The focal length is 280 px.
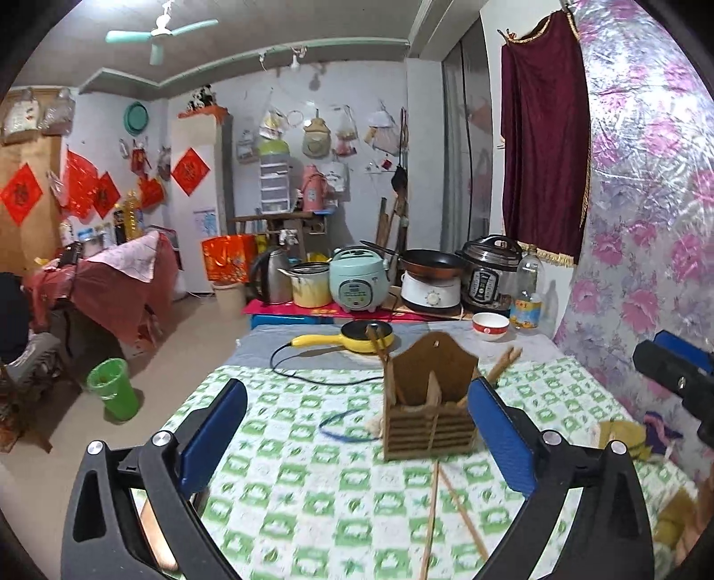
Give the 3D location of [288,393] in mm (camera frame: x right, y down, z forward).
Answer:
(-147, 189, 547)

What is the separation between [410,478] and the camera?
0.342 meters

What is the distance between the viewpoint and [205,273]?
230.3 cm

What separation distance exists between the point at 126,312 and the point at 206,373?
624 mm

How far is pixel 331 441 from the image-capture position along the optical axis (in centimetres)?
41.6

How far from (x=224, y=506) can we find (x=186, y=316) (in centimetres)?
219.7

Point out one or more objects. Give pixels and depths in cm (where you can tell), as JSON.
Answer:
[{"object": "red-and-white bowl", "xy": [490, 324], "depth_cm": 76.4}, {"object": "yellow electric pan", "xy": [363, 339]}, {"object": "wooden utensil holder", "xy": [429, 428], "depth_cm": 35.3}, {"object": "green checked tablecloth", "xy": [290, 469], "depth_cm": 35.4}, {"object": "green bin", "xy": [110, 388]}, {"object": "blue band", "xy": [344, 424]}]

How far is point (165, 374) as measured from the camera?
4.267 ft

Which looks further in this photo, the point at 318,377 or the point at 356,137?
the point at 356,137

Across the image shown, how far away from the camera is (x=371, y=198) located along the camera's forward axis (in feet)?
7.701

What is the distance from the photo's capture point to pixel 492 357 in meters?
0.679

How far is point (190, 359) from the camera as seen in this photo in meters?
1.455

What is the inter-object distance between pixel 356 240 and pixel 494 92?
5.813 ft

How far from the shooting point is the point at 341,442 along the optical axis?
415 mm

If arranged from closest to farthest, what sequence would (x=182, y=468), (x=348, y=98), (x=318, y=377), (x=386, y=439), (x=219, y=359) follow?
1. (x=182, y=468)
2. (x=386, y=439)
3. (x=318, y=377)
4. (x=219, y=359)
5. (x=348, y=98)

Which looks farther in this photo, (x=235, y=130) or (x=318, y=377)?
(x=235, y=130)

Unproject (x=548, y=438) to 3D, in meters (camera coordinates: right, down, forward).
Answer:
(0.059, 0.042, 0.062)

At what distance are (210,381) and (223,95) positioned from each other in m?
2.750
